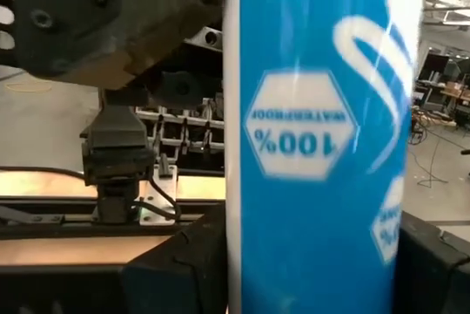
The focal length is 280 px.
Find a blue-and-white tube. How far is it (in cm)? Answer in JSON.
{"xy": [319, 55], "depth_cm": 6.2}
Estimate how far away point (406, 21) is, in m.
0.06
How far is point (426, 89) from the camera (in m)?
4.59
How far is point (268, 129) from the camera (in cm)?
6.6
